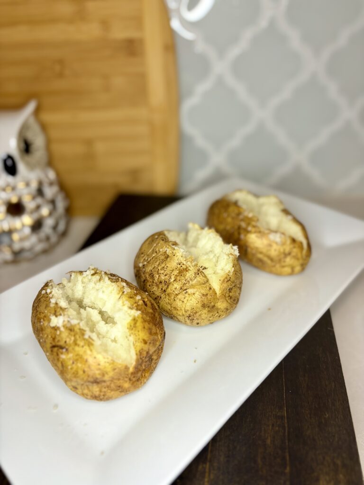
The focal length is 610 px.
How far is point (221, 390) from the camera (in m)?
0.395
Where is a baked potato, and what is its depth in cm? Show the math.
Location: (98, 332)
Opposite edges: (45, 284), (148, 378)
Size in pixels = sqrt((148 - 45)^2 + (378 - 284)^2) = 139 px
True size ≈ 9.0 cm
Distance from the camera = focal length * true size / size in pixels = 610 * 9.0 / 139 = 39.5 cm
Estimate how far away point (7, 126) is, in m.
0.527
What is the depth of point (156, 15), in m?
0.532
